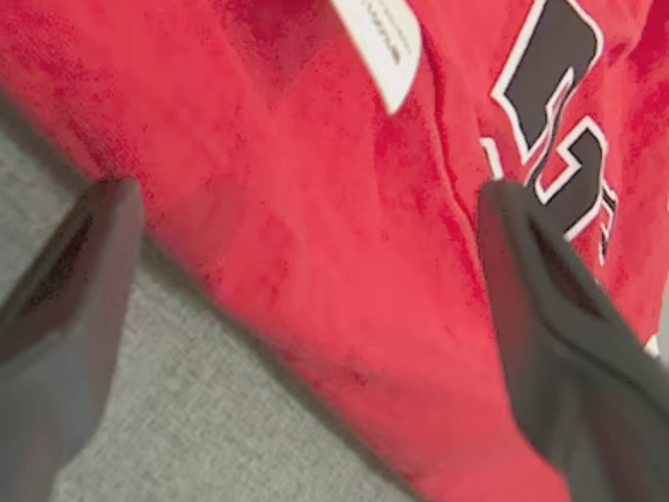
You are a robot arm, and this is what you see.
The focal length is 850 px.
whats closer to the camera point 220,42 or point 71,4
point 71,4
whats closer to the camera point 348,105 or point 238,150
point 238,150
whats closer to the camera point 171,30 or point 329,79
point 171,30
